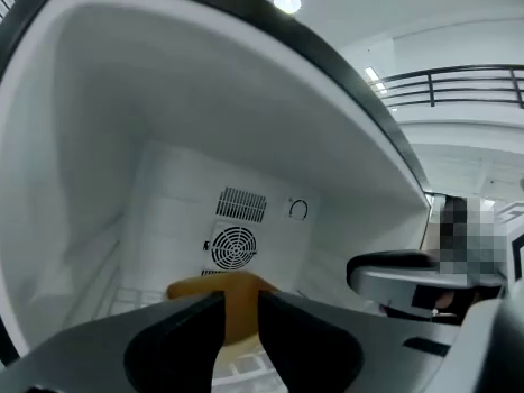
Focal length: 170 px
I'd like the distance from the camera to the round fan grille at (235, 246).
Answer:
about 10.9 in
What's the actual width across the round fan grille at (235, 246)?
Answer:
about 3.1 in
